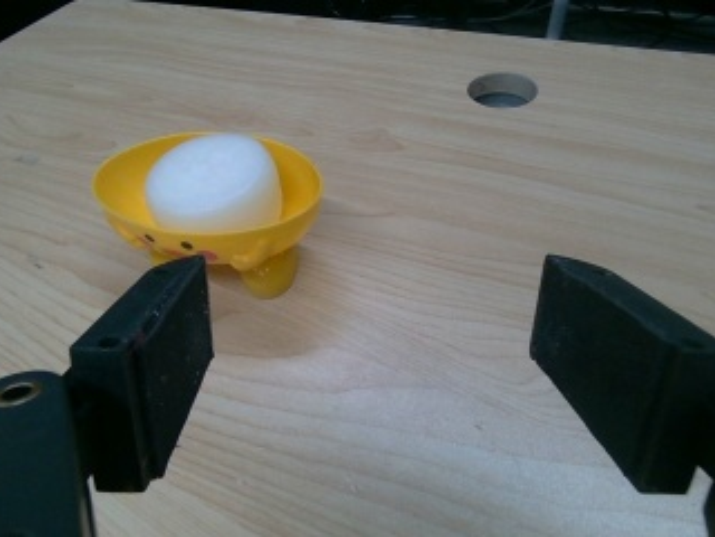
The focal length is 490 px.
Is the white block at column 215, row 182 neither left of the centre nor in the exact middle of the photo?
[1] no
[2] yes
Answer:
[1] no
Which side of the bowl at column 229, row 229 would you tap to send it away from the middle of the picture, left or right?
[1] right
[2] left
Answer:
[1] right
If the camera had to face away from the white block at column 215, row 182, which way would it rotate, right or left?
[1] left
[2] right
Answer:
[2] right
